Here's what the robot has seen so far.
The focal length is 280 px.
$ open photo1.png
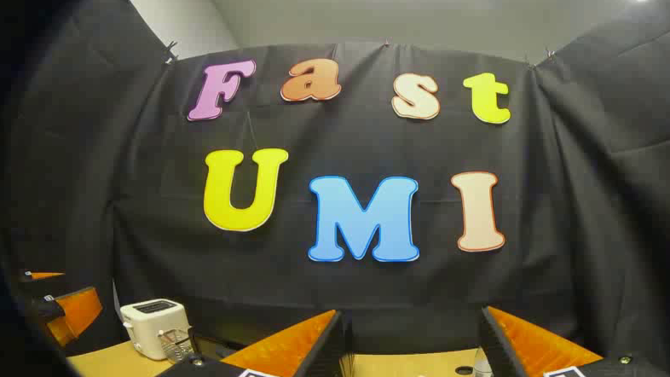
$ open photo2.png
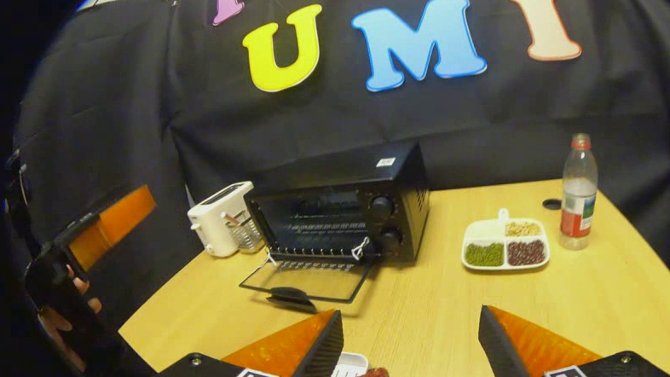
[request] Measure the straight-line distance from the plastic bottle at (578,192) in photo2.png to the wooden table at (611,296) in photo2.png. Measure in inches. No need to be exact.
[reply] Approx. 8 in
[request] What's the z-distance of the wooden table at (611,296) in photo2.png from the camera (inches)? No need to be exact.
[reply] Approx. 8 in
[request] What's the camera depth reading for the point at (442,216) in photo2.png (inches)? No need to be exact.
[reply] Approx. 23 in
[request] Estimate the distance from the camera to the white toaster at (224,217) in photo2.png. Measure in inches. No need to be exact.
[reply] Approx. 29 in
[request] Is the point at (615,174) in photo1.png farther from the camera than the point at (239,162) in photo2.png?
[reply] No
